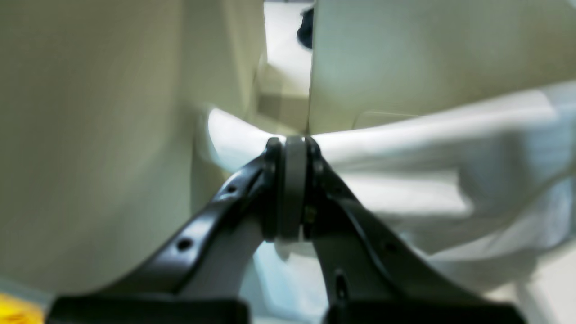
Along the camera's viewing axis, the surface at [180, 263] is 0.057 m out.
